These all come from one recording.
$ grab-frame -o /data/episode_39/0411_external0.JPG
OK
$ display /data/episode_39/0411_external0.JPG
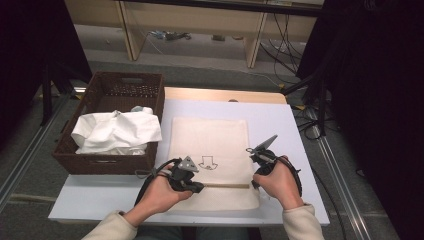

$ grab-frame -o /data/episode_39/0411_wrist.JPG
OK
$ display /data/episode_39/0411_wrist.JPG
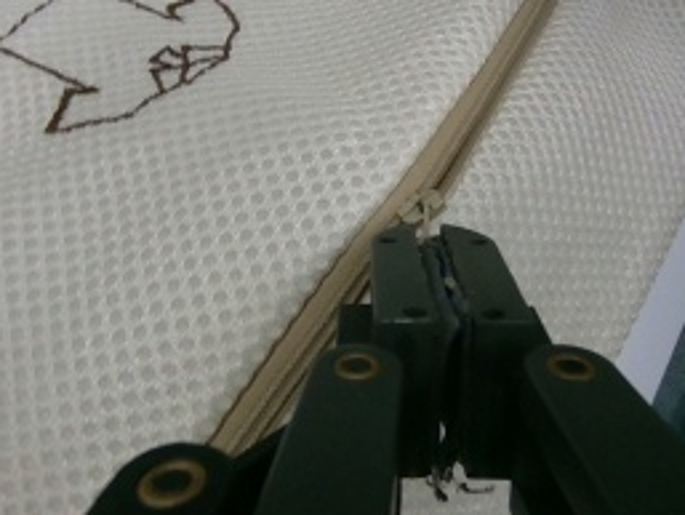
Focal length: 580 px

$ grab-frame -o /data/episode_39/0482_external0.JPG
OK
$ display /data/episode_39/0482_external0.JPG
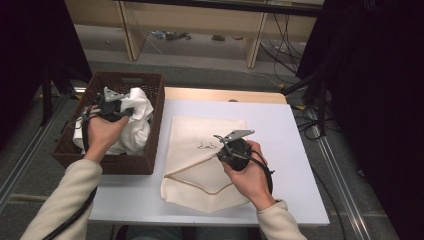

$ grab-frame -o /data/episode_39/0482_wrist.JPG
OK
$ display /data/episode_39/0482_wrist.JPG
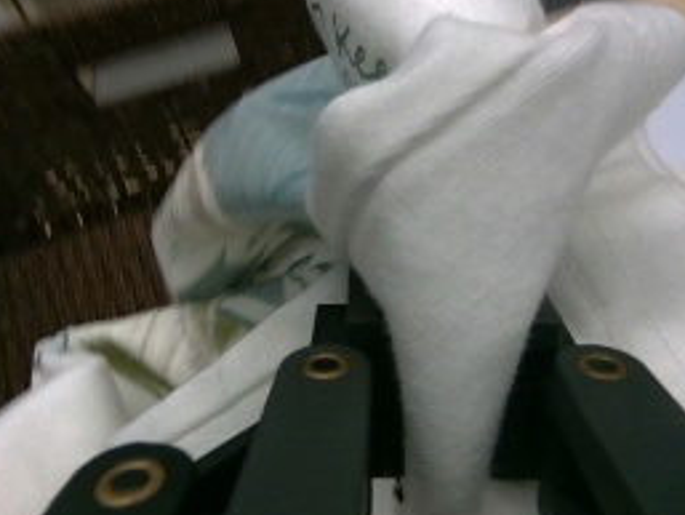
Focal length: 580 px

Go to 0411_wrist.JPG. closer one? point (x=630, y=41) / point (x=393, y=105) The closer one is point (x=393, y=105).
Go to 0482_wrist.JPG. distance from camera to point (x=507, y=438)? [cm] 8.1 cm.
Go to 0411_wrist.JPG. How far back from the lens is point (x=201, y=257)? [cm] Around 13.2 cm.
